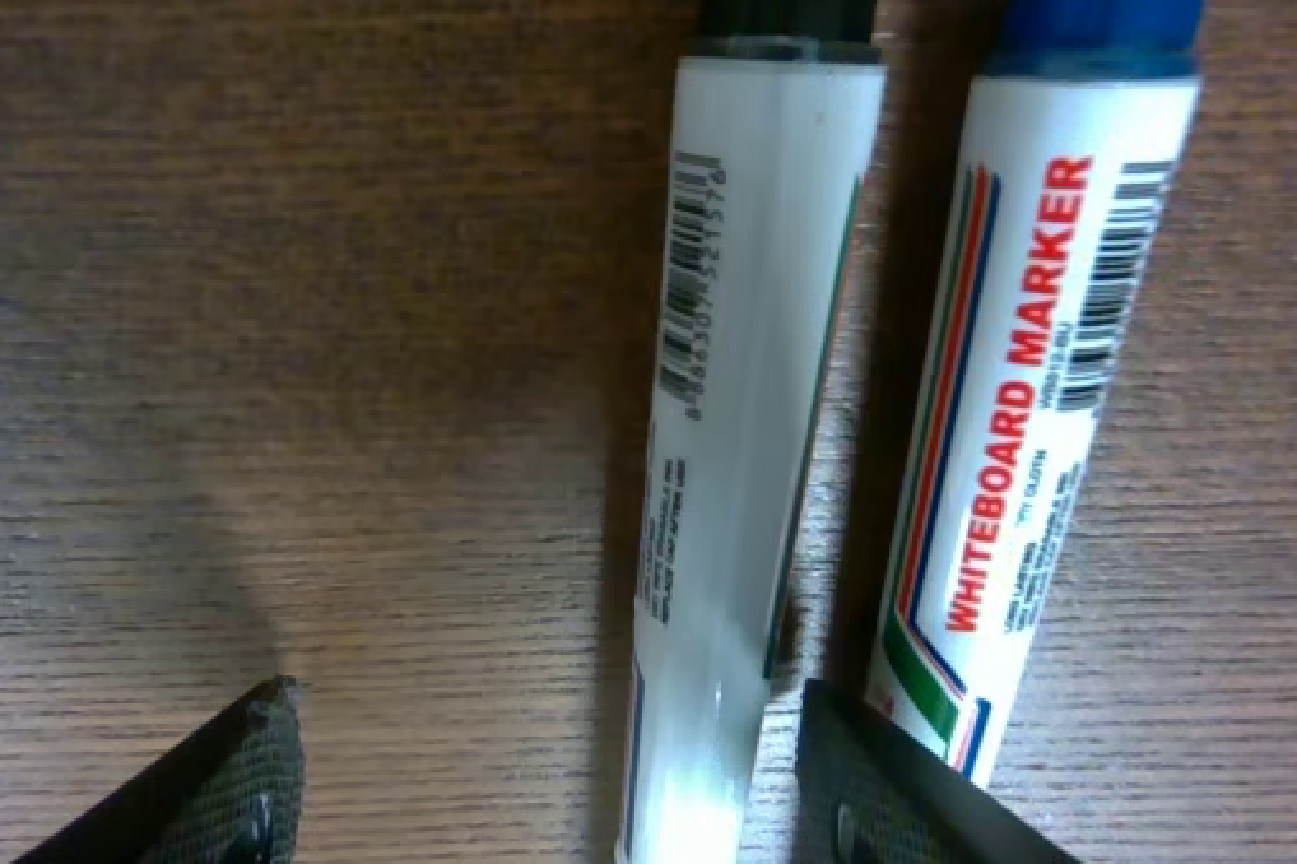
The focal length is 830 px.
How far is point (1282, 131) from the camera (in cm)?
7.8
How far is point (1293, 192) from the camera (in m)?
0.08
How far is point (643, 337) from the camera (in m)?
0.08
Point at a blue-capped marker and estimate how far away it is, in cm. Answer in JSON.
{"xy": [1081, 108], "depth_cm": 6.2}
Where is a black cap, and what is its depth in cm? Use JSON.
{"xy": [826, 8], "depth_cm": 6.2}
